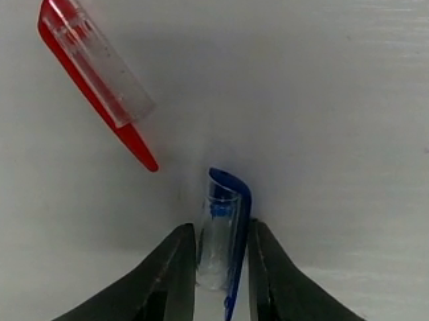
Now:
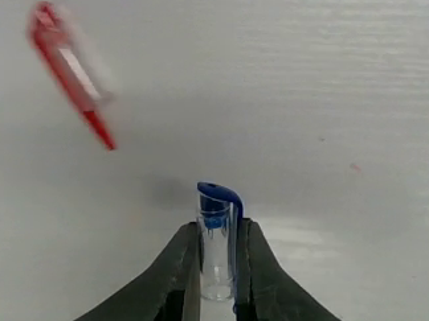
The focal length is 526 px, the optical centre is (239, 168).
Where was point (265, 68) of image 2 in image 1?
[354, 61]
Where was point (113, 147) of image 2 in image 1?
[155, 167]
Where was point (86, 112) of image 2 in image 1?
[119, 127]
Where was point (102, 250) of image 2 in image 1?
hidden
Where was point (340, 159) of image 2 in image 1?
out of view
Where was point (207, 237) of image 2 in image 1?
moved
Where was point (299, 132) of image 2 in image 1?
[398, 144]
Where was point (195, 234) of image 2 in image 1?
on the gripper
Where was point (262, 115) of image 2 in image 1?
[349, 123]
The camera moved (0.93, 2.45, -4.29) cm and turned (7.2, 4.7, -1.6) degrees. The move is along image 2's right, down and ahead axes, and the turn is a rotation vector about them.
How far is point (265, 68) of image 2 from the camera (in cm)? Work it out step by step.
Match in image 1: (354, 61)
Lens distortion: small
Without the rotation = (354, 61) rotated by (-7.2, -4.7, 1.6) degrees = (310, 132)
Parallax in y = 132 - 68 = 64 px
Pixels from centre = 132 - 168 = -36 px
Depth = (focal length * move down - pixels from centre * move ahead) / parallax = (526 * 2.45 - (-36) * (-4.29)) / 64 = (1288.7 - 154.44) / 64 = 1134.26 / 64 = 17.7 cm
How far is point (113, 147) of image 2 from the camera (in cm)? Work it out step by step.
Match in image 1: (155, 167)
Lens distortion: small
Without the rotation = (155, 167) rotated by (-7.2, -4.7, 1.6) degrees = (108, 231)
Parallax in y = 231 - 147 = 84 px
Pixels from centre = 231 - 168 = 63 px
Depth = (focal length * move down - pixels from centre * move ahead) / parallax = (526 * 2.45 - 63 * (-4.29)) / 84 = (1288.7 - (-270.27)) / 84 = 1558.97 / 84 = 18.6 cm
